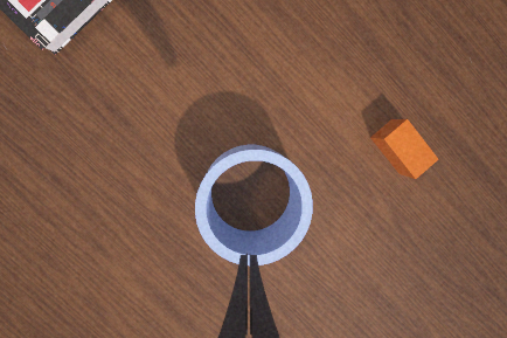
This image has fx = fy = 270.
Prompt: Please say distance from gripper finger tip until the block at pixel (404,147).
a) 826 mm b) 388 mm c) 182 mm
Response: c

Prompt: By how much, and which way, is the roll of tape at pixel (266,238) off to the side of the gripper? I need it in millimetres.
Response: right 17 mm

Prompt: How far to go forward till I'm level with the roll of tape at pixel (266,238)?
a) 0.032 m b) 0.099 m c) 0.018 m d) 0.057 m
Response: b

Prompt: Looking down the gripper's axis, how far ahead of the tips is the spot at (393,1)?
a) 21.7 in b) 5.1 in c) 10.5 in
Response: b

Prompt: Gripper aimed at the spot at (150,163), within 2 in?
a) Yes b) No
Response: b

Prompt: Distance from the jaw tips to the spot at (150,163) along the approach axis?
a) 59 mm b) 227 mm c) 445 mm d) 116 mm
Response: d

